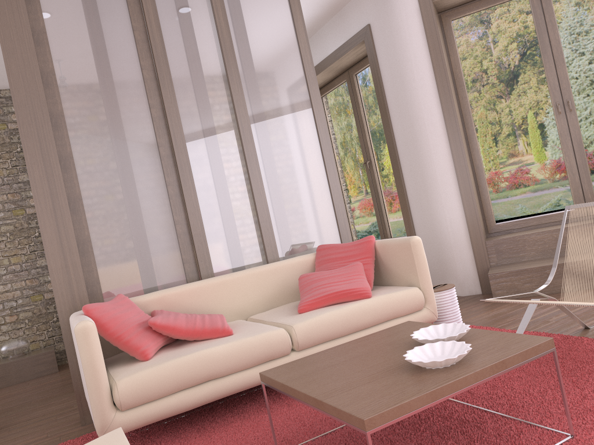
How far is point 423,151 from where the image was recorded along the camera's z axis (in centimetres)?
499

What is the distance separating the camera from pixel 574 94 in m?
4.71

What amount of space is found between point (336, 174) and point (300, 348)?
1.87 meters

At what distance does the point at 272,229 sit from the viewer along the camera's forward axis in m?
4.11

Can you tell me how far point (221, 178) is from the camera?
4.03 metres

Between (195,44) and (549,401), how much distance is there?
342cm

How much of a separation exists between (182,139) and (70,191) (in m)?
0.88

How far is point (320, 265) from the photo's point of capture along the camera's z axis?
3865 millimetres

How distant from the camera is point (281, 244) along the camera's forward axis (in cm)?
414

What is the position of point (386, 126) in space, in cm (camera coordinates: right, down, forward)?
(93, -101, 538)

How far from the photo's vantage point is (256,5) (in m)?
4.26

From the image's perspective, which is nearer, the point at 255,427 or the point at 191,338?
the point at 255,427

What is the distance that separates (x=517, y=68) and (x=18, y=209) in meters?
5.51

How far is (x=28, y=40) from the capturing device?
3.46m

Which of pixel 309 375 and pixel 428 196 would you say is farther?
pixel 428 196

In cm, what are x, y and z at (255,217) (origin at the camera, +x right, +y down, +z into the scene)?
(-33, -4, 412)

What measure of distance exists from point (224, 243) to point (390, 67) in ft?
8.49

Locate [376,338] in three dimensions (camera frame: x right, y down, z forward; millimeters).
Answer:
(377, 549, 2428)

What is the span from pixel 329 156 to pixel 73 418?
279cm

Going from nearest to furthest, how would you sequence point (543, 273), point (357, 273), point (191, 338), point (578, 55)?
point (191, 338)
point (357, 273)
point (543, 273)
point (578, 55)

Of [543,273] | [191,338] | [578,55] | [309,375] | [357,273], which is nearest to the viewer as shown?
[309,375]

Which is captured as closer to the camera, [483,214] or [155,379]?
[155,379]

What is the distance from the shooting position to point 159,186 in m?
3.86
